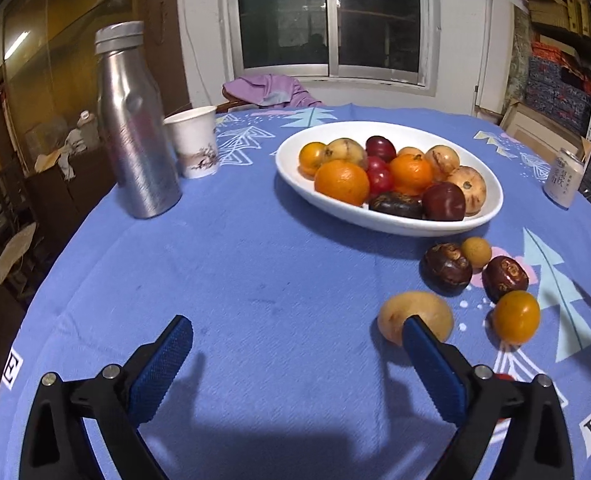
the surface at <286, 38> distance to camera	112.2 centimetres
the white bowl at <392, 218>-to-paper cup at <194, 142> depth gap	11.0 centimetres
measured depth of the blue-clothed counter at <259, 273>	18.7 centimetres
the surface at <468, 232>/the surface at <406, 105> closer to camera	the surface at <468, 232>
